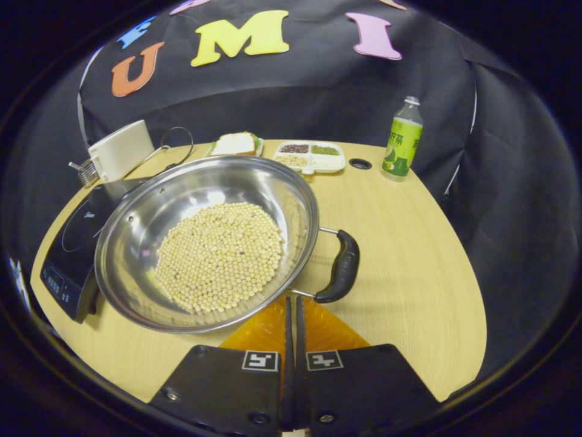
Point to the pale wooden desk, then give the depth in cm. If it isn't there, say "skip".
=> (410, 255), 22.7 centimeters
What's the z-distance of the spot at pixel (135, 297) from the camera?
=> Roughly 14.1 centimeters.
